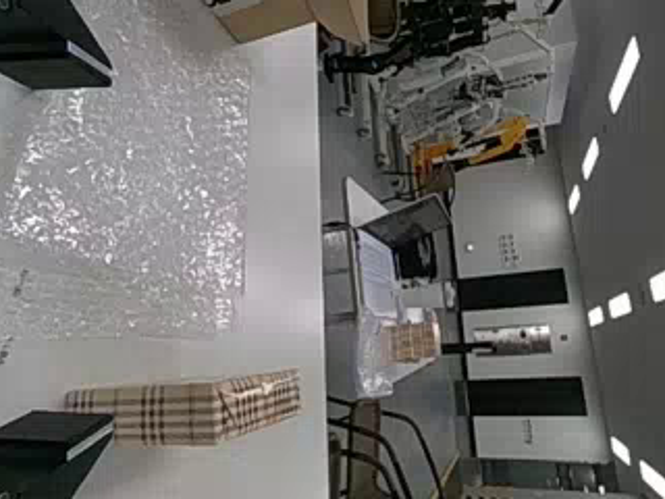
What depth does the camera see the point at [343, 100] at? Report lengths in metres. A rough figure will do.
3.7 m from the camera.
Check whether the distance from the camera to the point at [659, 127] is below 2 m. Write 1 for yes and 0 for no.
0
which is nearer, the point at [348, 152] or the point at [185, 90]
Going with the point at [185, 90].
